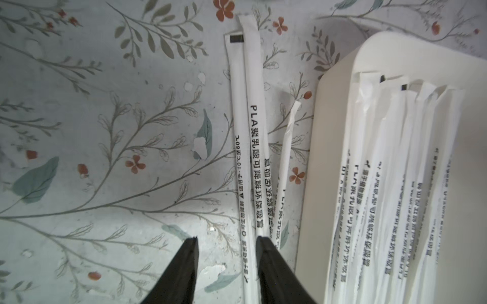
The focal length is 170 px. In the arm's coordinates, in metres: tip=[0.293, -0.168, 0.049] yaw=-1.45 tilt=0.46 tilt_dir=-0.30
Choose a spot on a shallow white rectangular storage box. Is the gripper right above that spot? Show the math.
Shallow white rectangular storage box: pixel (391, 53)
Going straight down, the gripper lands at: (222, 218)
Error right in the image ≈ 0.116 m
Error up in the image ≈ 0.113 m
Image right, in the arm's axes = (cos(yaw), sin(yaw)) = (cos(-1.45), sin(-1.45)) = (0.121, -0.993)
Image up, in the arm's axes = (-sin(yaw), cos(yaw)) = (0.993, 0.121)
Move = error right × image right + error up × image up = 0.116 × (0.121, -0.993) + 0.113 × (0.993, 0.121) = (0.126, -0.102) m
New position = tip + move = (0.293, -0.168) + (0.126, -0.102) = (0.419, -0.270) m
Length of the move = √(0.126² + (-0.102)²) = 0.162 m
Lined up (within 0.02 m)? 0.162 ≥ 0.02, so no
